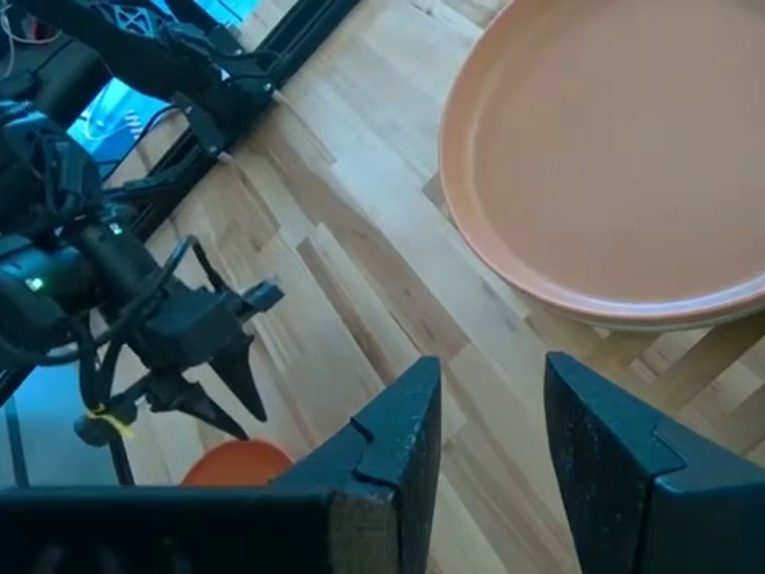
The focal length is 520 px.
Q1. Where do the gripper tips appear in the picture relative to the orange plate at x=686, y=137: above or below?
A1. Below.

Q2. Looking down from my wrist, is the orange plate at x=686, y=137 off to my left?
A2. No.

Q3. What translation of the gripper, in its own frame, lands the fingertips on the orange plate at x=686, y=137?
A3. 9.2 cm to the right / 3.9 cm up / 13.1 cm forward.

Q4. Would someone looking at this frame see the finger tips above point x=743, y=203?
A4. No.

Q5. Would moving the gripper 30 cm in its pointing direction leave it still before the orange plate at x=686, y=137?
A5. No.

